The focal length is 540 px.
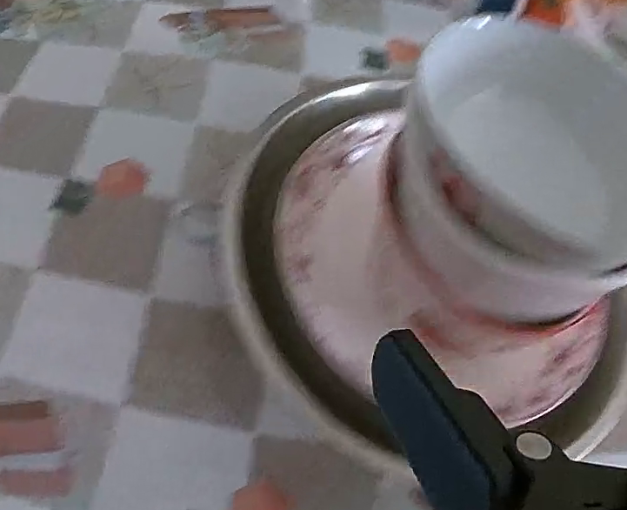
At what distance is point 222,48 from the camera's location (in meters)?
0.366

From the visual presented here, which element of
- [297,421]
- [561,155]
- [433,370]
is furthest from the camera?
[297,421]

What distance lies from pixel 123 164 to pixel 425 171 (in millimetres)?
205

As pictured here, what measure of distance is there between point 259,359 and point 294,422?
7.1 centimetres

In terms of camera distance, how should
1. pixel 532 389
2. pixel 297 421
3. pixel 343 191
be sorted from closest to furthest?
1. pixel 532 389
2. pixel 297 421
3. pixel 343 191

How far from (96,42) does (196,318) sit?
0.229 meters

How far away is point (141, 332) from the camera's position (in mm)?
261

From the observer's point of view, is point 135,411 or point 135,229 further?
point 135,229

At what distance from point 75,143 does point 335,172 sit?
16.4 centimetres

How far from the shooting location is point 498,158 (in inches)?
7.54

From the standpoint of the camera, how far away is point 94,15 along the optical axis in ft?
1.193

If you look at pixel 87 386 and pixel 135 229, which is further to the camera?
pixel 135 229

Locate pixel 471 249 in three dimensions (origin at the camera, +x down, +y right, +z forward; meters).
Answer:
(-0.001, 0.050, 0.162)

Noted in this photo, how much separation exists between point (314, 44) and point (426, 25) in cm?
11.2

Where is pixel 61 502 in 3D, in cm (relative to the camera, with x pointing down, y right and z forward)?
(12.1, -10.9, 21.2)

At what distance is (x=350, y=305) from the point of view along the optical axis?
25.5cm

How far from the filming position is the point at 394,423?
11.1 cm

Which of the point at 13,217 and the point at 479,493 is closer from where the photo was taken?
the point at 479,493

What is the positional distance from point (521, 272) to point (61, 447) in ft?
0.695

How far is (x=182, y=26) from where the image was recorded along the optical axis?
37.3cm

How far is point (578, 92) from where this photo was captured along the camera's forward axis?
0.205 metres

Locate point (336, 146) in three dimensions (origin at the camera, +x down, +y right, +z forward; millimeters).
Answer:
(-56, 13, 279)

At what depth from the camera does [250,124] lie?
336mm
